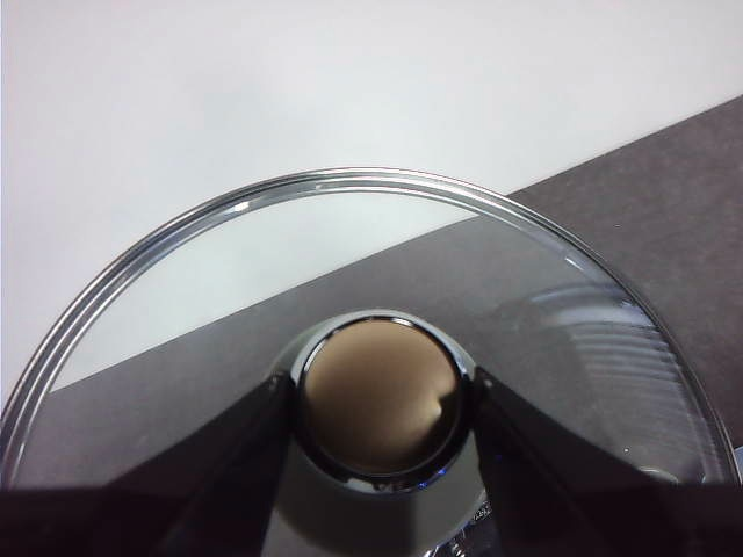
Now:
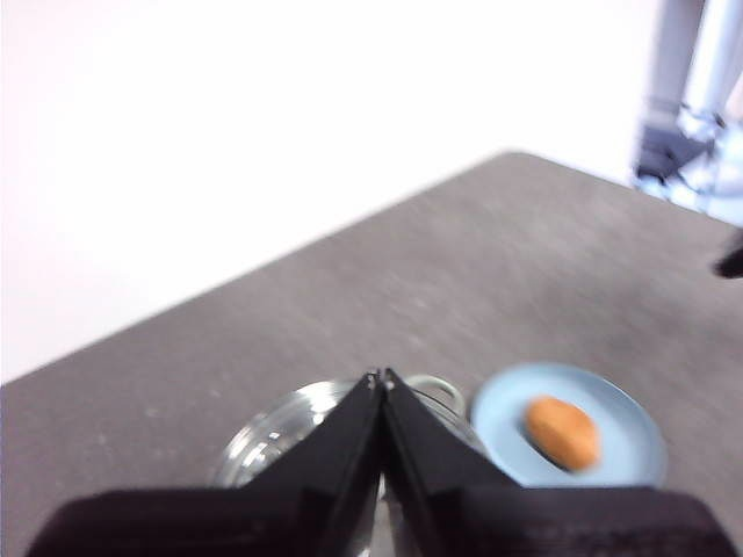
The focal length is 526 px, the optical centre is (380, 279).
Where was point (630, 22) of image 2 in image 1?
out of view
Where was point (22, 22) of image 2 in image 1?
out of view
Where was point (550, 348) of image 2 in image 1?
out of view
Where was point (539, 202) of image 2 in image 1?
out of view
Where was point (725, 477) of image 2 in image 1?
out of view
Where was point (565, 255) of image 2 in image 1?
out of view
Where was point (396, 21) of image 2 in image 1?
out of view
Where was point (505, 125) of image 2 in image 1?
out of view
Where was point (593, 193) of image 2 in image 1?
out of view
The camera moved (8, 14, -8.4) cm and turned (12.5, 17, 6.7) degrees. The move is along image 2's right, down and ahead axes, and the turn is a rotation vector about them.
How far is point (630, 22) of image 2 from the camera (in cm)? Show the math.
In image 1: out of view, so can't triangulate
Estimated depth ≈ 130.3 cm
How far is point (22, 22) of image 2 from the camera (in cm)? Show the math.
In image 1: out of view, so can't triangulate
Estimated depth ≈ 60.2 cm
